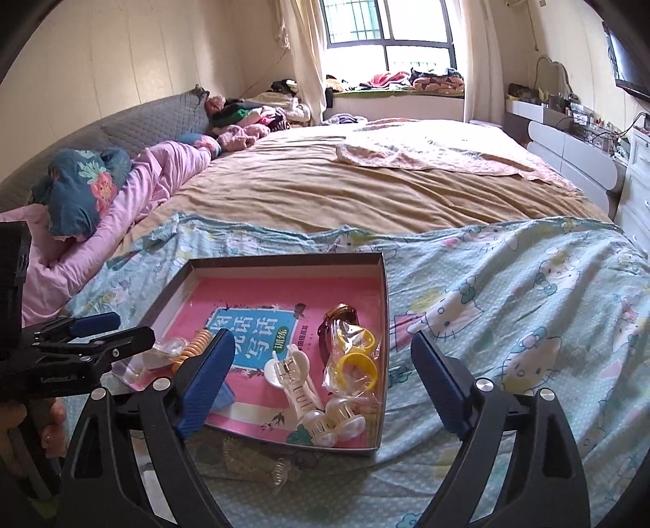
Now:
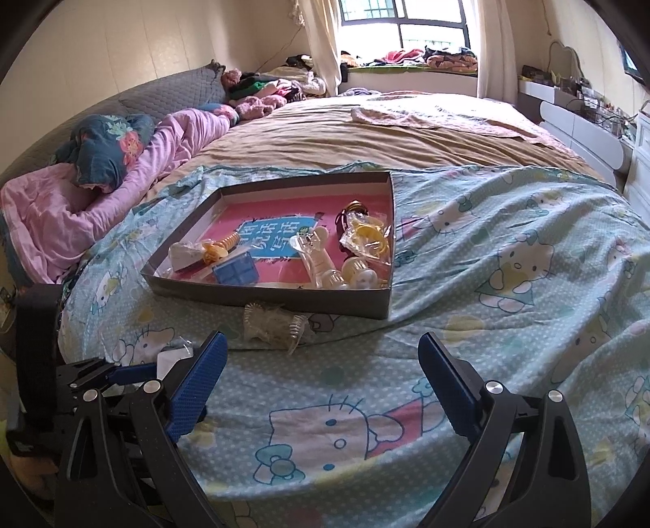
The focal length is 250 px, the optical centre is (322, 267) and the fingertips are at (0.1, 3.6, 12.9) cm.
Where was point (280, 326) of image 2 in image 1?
[262, 465]
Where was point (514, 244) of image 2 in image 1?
[521, 354]
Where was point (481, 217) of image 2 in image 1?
[485, 312]
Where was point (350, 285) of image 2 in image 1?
[335, 435]
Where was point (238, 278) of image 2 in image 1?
[212, 404]
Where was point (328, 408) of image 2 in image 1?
out of view
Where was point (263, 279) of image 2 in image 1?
[239, 399]
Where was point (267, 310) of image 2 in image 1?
[247, 447]
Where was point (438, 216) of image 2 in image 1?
[438, 317]
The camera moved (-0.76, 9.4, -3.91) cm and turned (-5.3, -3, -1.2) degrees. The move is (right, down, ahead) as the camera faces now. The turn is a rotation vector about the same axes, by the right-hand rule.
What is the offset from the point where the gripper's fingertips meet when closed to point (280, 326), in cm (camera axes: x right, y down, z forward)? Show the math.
Match in image 1: (262, 465)
Lens distortion: too large to triangulate
Estimated depth ≈ 19.7 cm
Right of the camera ≈ -3.4 cm
Down from the camera ≈ 4.8 cm
Offset = (right, down, depth) − fingertips = (-3.4, 4.8, 19.7) − (0.1, 3.6, 12.9) = (-3.5, 1.2, 6.8) cm
Would closing now pinch that exact spot? no
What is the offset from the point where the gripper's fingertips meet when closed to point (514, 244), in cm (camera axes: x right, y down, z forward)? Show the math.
Match in image 1: (521, 354)
Lens distortion: too large to triangulate
Estimated depth ≈ 20.4 cm
Right of the camera ≈ 20.2 cm
Down from the camera ≈ -2.4 cm
Offset = (right, down, depth) − fingertips = (20.2, -2.4, 20.4) − (0.1, 3.6, 12.9) = (20.1, -6.0, 7.5) cm
Would closing now pinch that exact spot? no
